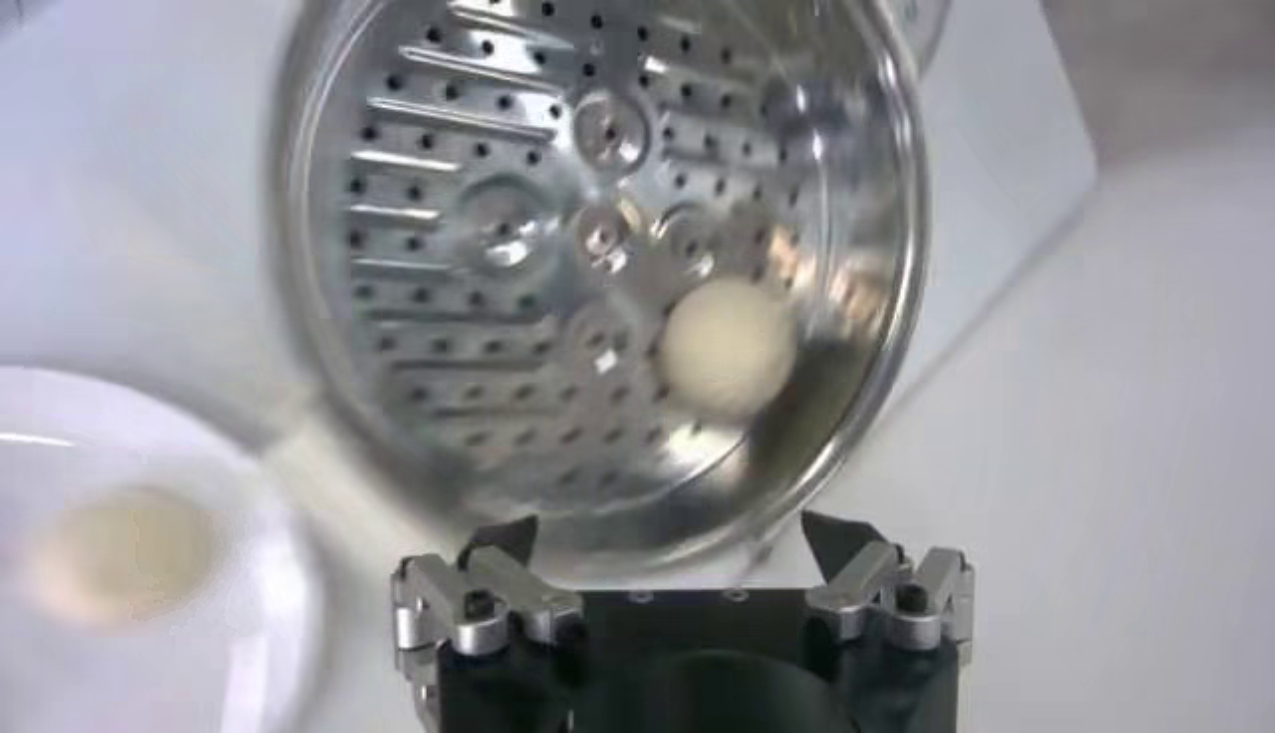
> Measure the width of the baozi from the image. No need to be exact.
7cm
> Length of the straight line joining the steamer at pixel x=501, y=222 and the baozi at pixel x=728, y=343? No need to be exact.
13cm
